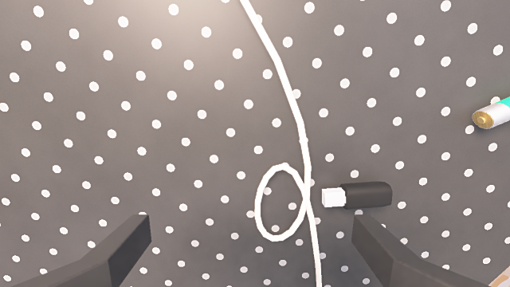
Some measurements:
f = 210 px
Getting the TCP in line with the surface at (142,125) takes 81 mm left and 43 mm up.
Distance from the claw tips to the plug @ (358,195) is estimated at 90 mm.
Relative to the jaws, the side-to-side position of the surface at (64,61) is 128 mm left.
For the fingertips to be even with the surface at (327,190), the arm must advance 54 mm.
